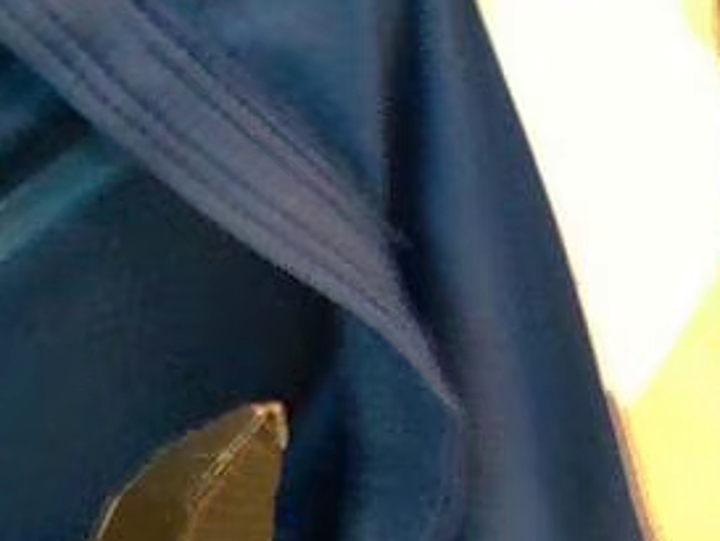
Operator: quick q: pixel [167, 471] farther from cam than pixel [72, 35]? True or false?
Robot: False.
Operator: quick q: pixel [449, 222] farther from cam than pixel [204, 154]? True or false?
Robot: True.
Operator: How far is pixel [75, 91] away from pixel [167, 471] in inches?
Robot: 5.5 inches.
